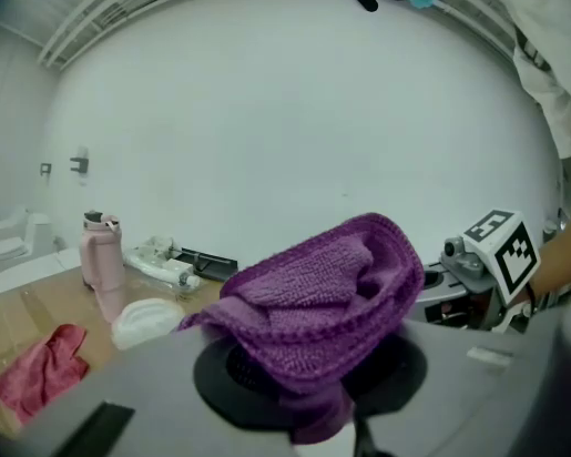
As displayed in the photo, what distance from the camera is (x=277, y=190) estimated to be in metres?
0.660

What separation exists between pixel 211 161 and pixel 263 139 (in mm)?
250

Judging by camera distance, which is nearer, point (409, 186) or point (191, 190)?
point (409, 186)

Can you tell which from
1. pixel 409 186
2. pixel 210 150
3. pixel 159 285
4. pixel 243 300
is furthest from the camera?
pixel 210 150

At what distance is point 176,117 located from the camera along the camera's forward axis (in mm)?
683

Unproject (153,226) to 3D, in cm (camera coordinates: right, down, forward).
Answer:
(-68.8, -0.4, 76.3)

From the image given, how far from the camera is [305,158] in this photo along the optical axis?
24.79 inches

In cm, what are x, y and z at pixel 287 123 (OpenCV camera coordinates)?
(0.3, -43.3, 62.1)

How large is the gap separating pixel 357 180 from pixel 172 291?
0.803m

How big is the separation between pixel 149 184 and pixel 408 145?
1.266m

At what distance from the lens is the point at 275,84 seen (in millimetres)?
606

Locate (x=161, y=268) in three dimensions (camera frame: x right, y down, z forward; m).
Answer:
(-0.479, 0.157, 0.567)

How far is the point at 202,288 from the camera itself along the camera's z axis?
56.6cm

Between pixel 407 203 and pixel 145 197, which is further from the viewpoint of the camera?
pixel 145 197

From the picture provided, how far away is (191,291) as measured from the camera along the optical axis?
1.751 ft

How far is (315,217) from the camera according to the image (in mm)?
658

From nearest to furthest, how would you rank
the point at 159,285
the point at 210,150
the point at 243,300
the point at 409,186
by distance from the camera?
the point at 243,300 → the point at 159,285 → the point at 409,186 → the point at 210,150

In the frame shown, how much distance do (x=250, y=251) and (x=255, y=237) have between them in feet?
0.210

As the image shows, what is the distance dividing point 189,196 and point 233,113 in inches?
16.73

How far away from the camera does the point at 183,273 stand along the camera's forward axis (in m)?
0.552

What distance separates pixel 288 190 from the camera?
65.4 cm

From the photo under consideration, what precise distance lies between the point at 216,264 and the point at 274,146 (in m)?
0.565

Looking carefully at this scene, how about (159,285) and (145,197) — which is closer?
(159,285)
